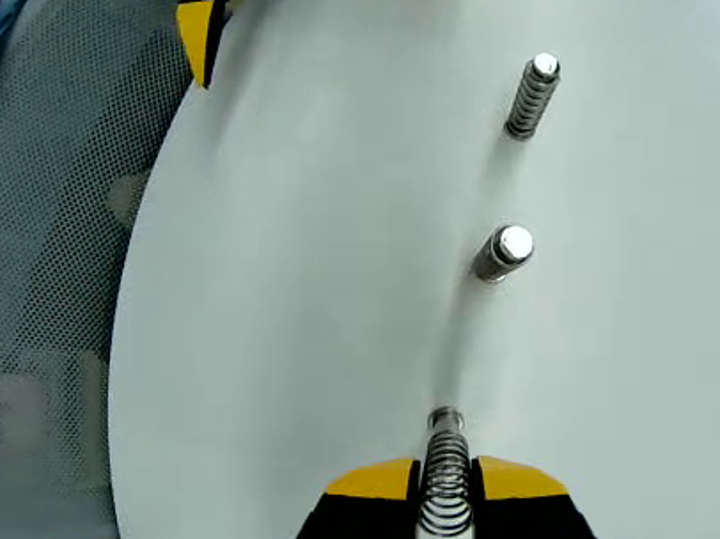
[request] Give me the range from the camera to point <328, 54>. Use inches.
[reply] It's 8.1 inches away.
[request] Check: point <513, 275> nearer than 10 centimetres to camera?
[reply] no
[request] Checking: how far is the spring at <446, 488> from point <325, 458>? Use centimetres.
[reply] roughly 9.0 centimetres
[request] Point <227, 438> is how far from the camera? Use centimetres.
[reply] Looks like 18.6 centimetres.
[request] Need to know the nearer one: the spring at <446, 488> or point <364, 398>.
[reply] That's the spring at <446, 488>.
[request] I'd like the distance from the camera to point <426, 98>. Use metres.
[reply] It's roughly 0.190 metres from the lens.
